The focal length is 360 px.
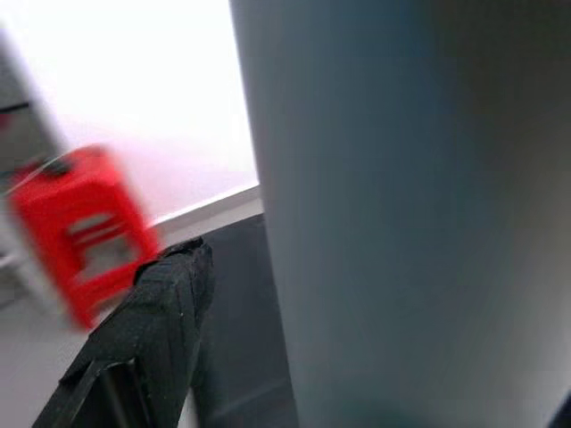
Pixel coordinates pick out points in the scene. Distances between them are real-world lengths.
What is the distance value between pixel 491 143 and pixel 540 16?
0.028 metres

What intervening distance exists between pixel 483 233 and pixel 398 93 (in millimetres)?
21

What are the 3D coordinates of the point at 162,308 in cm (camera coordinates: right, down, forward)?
(-2.4, 1.8, 7.0)

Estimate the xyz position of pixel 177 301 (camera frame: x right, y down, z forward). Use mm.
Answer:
(-23, 18, 75)

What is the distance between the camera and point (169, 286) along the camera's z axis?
0.076m

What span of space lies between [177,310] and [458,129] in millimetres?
61

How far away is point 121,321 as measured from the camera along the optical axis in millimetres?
68

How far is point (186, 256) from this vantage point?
0.091m

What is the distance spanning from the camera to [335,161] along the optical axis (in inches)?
1.84

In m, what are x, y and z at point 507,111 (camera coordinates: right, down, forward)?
(0.025, -0.012, 0.040)

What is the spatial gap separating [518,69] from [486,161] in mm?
13

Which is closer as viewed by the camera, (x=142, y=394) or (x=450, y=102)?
(x=450, y=102)

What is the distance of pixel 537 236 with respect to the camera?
0.046 m

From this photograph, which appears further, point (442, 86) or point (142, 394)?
point (142, 394)

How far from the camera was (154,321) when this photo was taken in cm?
6.7

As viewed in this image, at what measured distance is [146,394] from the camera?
62 millimetres

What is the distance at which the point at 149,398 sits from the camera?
0.062 meters

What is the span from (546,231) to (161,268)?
7.5 cm

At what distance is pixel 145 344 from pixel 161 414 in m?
0.013

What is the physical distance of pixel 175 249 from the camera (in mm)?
95
